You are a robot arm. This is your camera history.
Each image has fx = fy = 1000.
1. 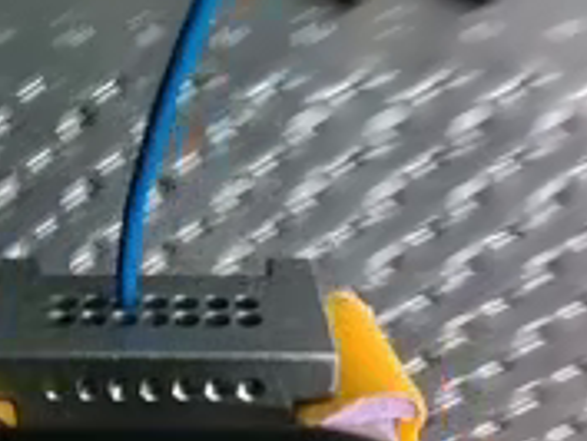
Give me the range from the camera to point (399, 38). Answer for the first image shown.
0.25m.
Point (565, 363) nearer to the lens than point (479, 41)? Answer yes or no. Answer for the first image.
No.
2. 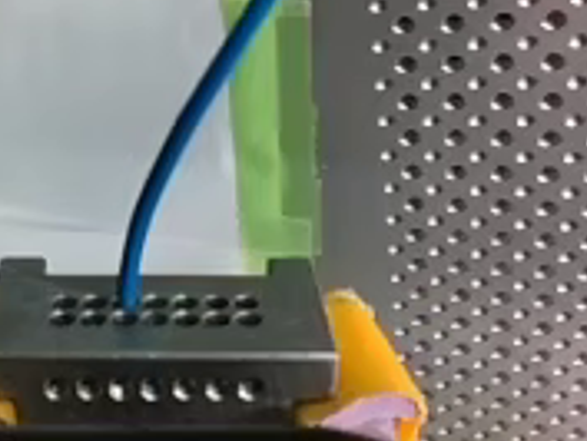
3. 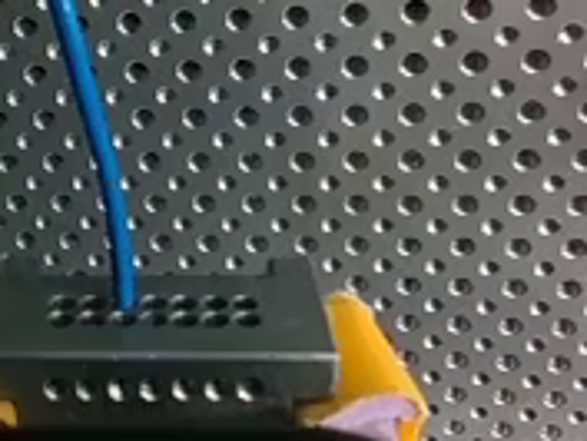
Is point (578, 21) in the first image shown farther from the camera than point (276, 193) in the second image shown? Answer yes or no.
No.
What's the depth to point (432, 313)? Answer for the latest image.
0.43m.
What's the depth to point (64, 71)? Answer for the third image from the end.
0.25m.
